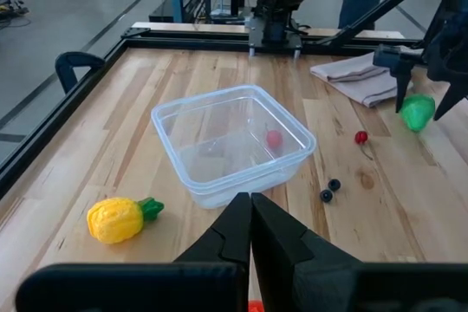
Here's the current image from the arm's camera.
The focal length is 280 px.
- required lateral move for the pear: Right.
